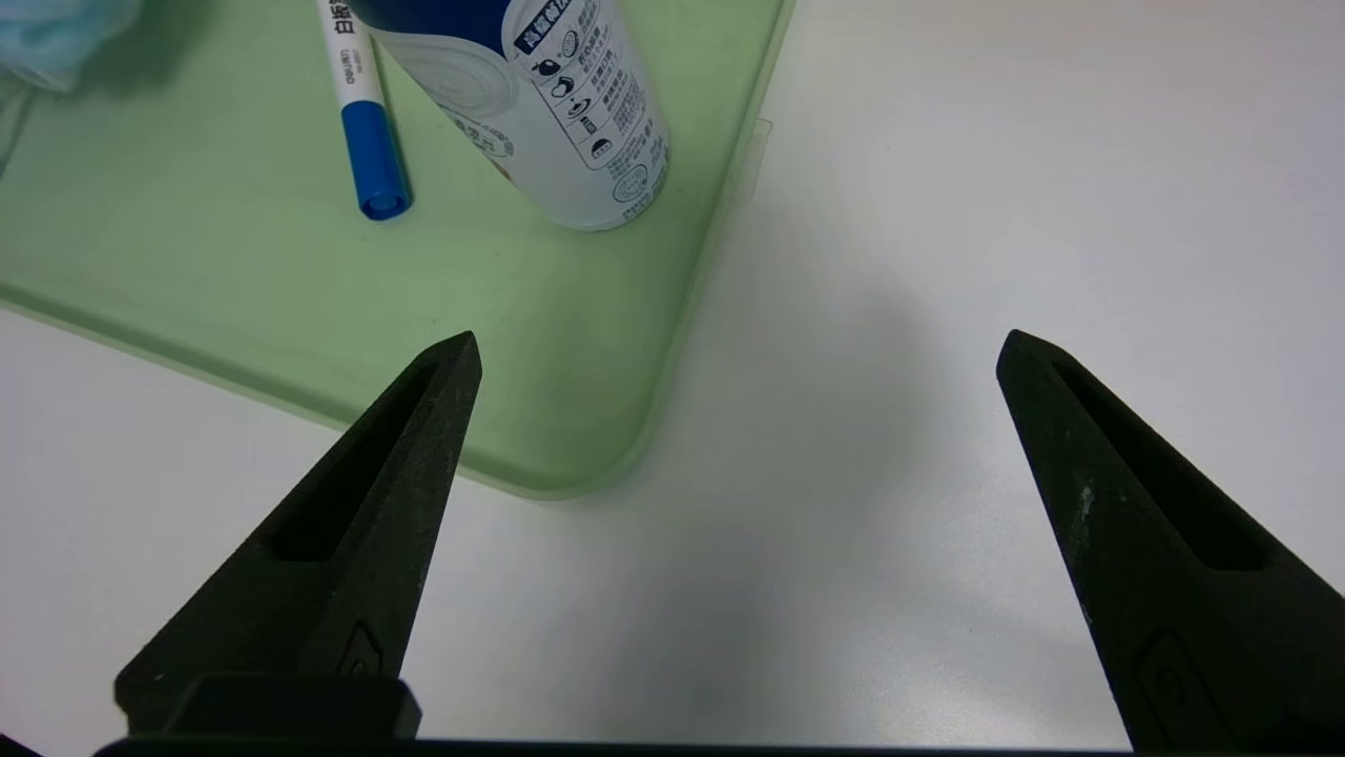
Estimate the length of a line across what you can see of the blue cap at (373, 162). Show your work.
Real size ≈ 4.0 cm
Edges: (357, 102), (389, 217)
Apparent size = √((389 - 357)² + (217 - 102)²) = 119 px
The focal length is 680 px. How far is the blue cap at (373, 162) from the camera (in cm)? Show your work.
Depth = focal length · real size / apparent size = 680 · 4.0 / 119 = 22.9 cm
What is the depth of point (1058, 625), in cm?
18.3
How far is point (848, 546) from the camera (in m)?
0.197
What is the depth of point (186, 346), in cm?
24.8
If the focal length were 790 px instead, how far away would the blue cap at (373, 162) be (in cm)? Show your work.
Depth = focal length · real size / apparent size = 790 · 4.0 / 119 = 26.6 cm
